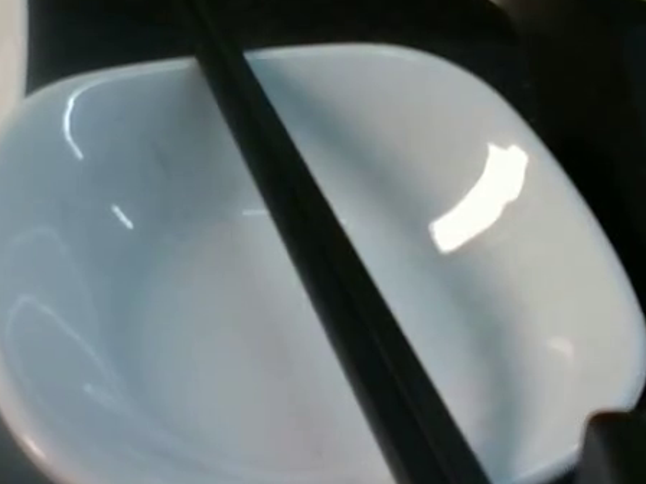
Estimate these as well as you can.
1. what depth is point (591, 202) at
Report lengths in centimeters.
29.6 cm
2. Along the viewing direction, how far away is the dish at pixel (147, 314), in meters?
0.270 m
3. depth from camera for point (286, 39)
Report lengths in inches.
13.5 in
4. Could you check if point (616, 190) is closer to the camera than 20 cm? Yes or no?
no
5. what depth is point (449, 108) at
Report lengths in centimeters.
28.8 cm
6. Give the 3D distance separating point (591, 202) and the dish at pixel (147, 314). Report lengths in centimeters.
10.3 cm
